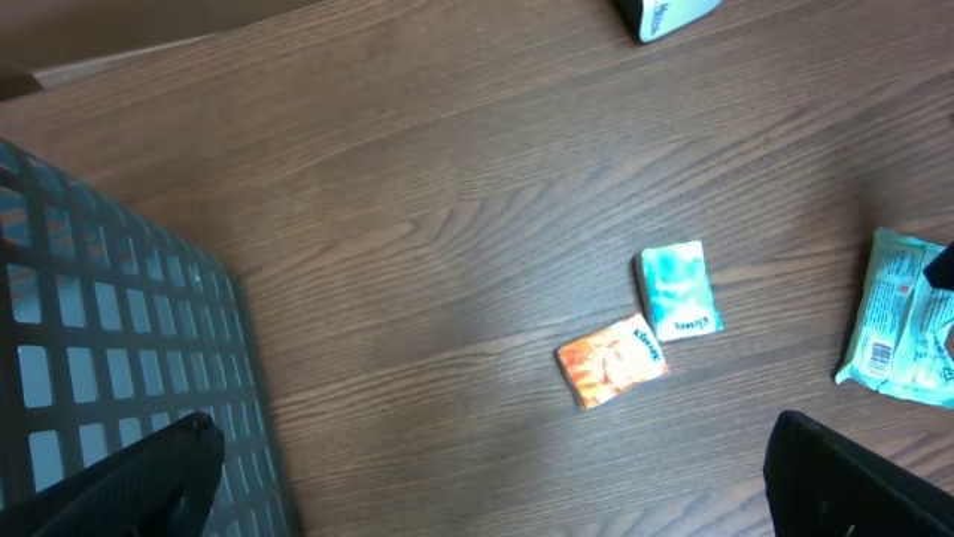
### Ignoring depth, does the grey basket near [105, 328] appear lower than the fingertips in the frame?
no

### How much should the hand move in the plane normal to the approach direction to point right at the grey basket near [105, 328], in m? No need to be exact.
left 0.19 m, down 0.06 m

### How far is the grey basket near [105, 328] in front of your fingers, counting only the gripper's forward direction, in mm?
132 mm

